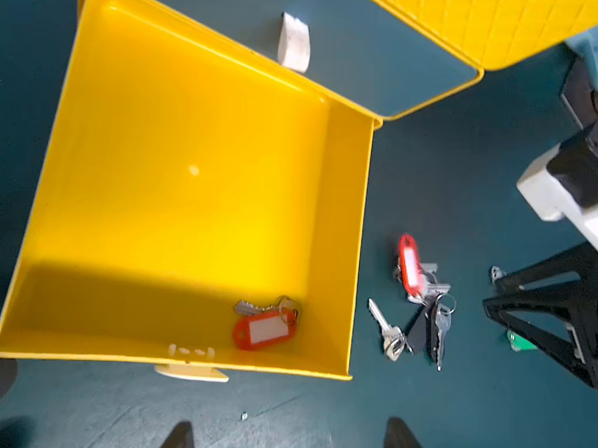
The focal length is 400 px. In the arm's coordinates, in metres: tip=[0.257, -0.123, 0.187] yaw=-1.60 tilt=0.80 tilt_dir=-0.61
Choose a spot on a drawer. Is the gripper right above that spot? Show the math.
Drawer: at (160, 153)
Spot straight below the gripper: (151, 327)
Offset right in the image ~ -0.001 m
Offset up in the image ~ 0.102 m
Image right, in the arm's axes = (cos(yaw), sin(yaw)) = (cos(-1.60), sin(-1.60)) = (-0.029, -1.000)
Image up, in the arm's axes = (-sin(yaw), cos(yaw)) = (1.000, -0.029)
Move = offset right * image right + offset up * image up = -0.001 * (-0.029, -1.000) + 0.102 * (1.000, -0.029) = (0.102, -0.002) m
New position = tip + move = (0.257, -0.123) + (0.102, -0.002) = (0.359, -0.125) m
Length of the move = sqrt(0.102**2 + (-0.002)**2) = 0.102 m
Lined up (within 0.02 m)? 0.102 >= 0.02, so no
